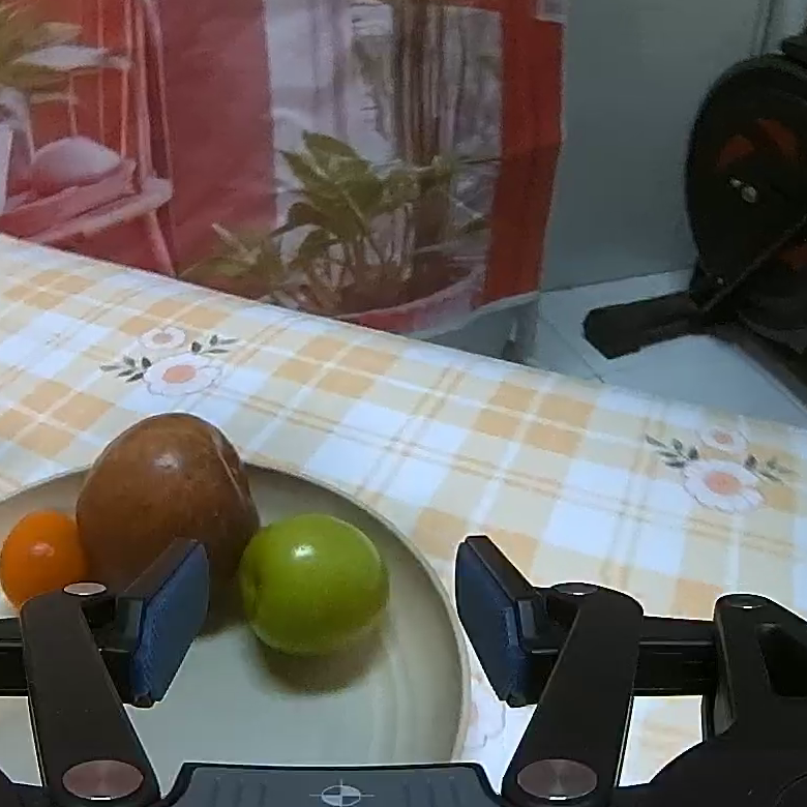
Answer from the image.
Q: Suppose the small orange at <42, 557> was accidentally set down in the green apple's spot. To return it, should it go right or left in this view?
(A) right (B) left
A: B
Q: If the green apple's image x-coordinate (increasing rightward) were mistakenly reported using the small orange at <42, 557>'s, would the value be too large or too small?
(A) too small (B) too large
A: A
